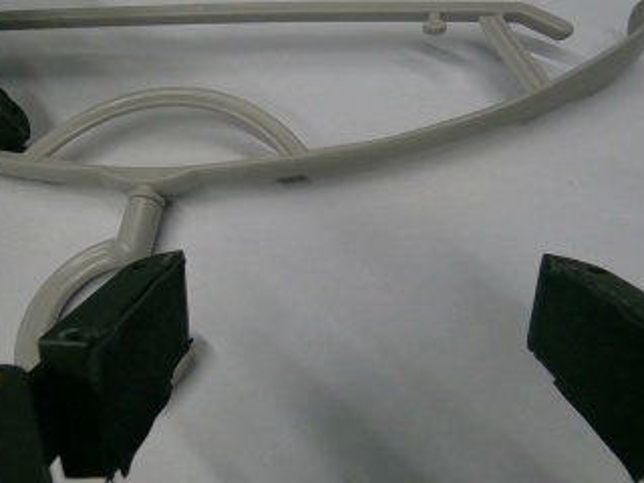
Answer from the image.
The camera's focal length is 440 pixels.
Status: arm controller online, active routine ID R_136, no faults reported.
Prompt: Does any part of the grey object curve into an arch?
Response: Yes, it does.

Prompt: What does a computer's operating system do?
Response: It manages the computer's hardware and lets other programs run on it.

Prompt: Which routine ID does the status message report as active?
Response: R_136

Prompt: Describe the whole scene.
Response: A grey object made of thin, curved bars and loops lies on a plain white surface. Dark gripper fingers reach in from the lower left and right, with open space between them. Another small dark piece shows at the left edge.

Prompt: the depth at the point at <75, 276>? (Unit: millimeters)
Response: 160 millimeters.

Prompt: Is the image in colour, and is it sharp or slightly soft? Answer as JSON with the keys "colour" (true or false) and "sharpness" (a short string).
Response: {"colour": true, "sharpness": "slightly soft"}

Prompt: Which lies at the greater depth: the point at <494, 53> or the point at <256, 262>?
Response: The point at <494, 53>.

